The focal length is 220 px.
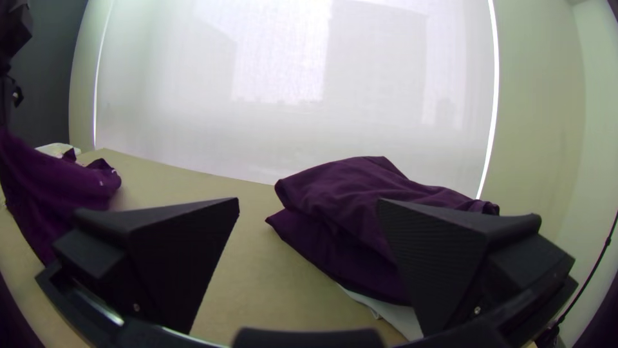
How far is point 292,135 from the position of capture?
0.674m

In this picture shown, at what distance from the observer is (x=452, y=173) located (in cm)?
63.4

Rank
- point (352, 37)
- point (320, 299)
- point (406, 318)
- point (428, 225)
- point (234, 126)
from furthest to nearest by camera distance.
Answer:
1. point (234, 126)
2. point (352, 37)
3. point (320, 299)
4. point (406, 318)
5. point (428, 225)

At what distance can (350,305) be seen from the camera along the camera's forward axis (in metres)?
0.205

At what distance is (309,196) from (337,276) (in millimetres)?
110

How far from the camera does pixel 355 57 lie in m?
0.618

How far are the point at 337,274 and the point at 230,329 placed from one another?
0.144 m

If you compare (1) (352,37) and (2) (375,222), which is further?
(1) (352,37)

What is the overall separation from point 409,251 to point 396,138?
0.615 meters

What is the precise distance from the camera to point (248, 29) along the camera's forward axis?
639mm

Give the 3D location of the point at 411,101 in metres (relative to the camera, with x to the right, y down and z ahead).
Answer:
(0.313, -0.142, 0.618)

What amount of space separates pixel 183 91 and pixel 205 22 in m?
0.269

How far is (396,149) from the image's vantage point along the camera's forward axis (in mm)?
645

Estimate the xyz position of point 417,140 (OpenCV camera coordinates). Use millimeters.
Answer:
(337, -22, 634)

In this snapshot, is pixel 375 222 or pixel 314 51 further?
pixel 314 51

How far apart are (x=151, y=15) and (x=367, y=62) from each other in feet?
3.093

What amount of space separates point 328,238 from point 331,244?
11 millimetres

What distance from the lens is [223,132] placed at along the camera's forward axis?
699mm

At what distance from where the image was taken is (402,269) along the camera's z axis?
0.078 m

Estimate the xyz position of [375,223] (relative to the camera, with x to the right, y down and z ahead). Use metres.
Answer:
(0.067, 0.077, 0.209)

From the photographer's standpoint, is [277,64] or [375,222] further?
[277,64]

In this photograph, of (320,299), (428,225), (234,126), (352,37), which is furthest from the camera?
(234,126)

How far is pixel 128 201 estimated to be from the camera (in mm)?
335
